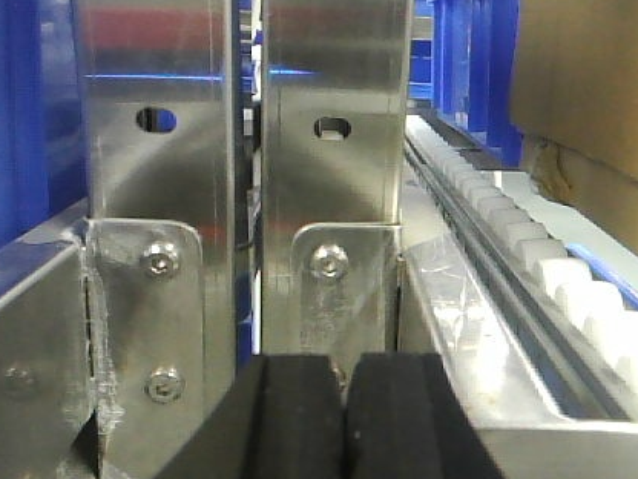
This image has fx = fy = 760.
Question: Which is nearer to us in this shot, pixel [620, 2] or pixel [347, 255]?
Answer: Pixel [347, 255] is nearer.

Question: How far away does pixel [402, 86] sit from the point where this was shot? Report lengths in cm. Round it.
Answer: I'd say 23 cm.

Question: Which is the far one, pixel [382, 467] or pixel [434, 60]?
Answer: Pixel [434, 60], I'd say.

